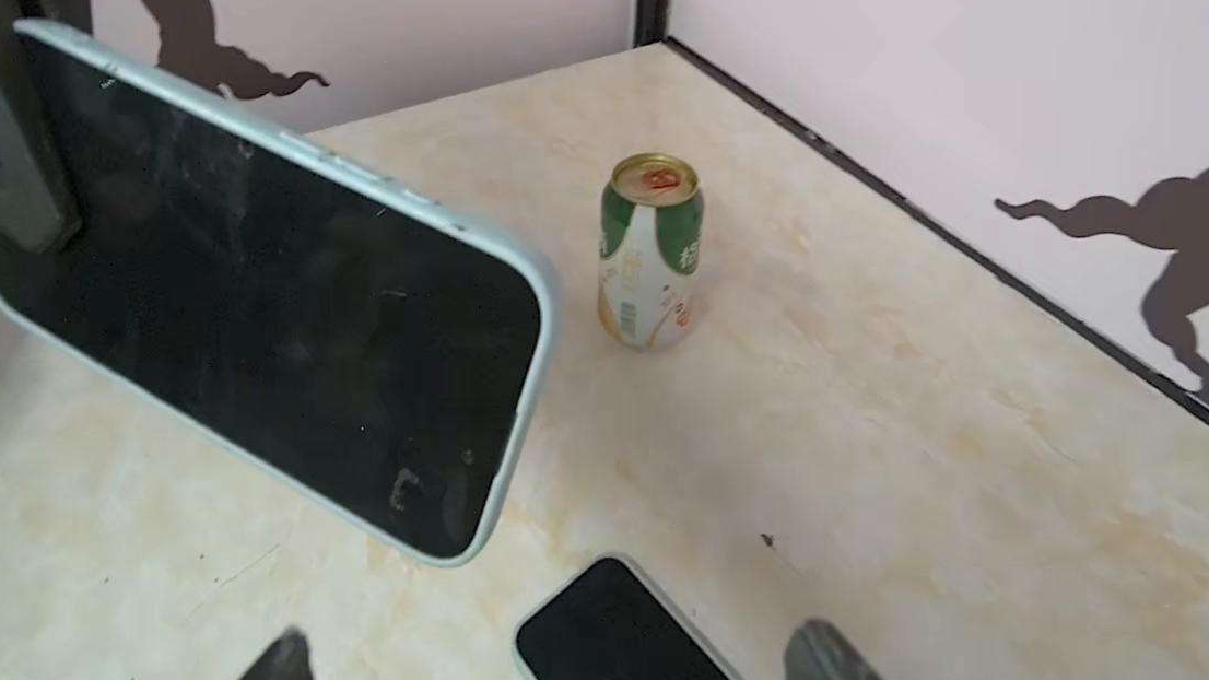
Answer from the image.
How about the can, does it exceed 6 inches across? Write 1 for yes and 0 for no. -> 0
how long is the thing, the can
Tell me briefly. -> 4.8 inches or so.
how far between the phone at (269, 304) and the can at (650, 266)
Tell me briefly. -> Around 12.5 inches, point to point.
